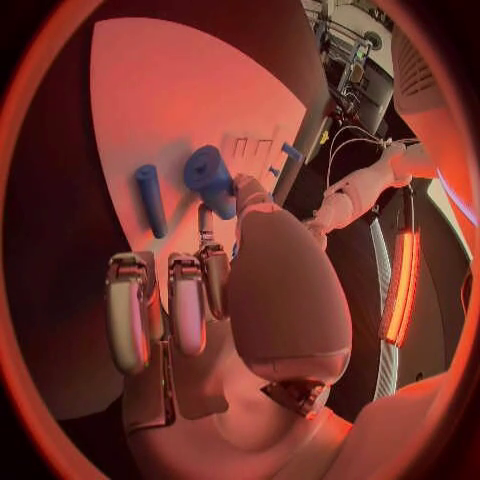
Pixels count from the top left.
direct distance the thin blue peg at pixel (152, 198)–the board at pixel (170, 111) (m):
0.05
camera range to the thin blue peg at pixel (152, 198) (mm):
77
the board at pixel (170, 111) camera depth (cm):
7
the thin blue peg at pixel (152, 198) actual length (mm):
49
